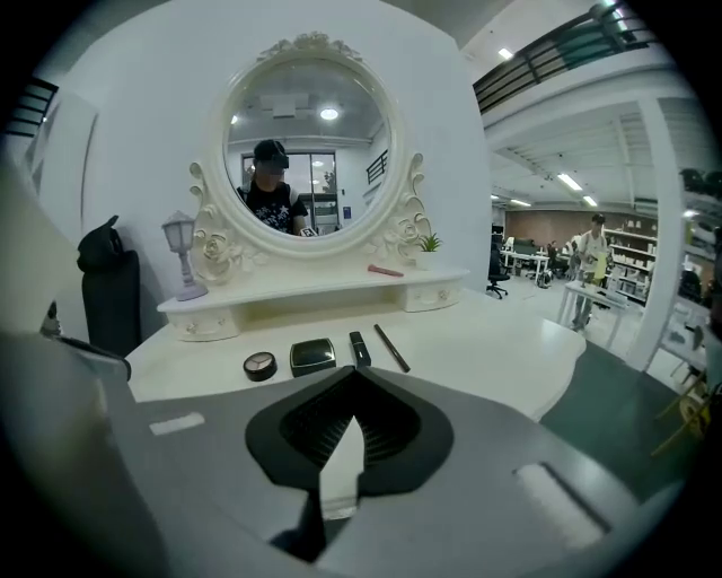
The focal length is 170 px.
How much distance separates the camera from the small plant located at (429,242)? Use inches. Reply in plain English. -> The small plant located at (429,242) appears at a camera distance of 15.8 inches.
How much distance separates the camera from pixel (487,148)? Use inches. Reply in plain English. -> Pixel (487,148) appears at a camera distance of 18.8 inches.
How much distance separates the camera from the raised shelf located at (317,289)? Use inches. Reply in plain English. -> The raised shelf located at (317,289) appears at a camera distance of 12.7 inches.
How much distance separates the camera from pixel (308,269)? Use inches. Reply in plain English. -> Pixel (308,269) appears at a camera distance of 16.5 inches.
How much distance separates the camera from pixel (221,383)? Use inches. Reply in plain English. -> Pixel (221,383) appears at a camera distance of 7.4 inches.
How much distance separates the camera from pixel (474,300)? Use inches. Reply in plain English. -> Pixel (474,300) appears at a camera distance of 16.7 inches.
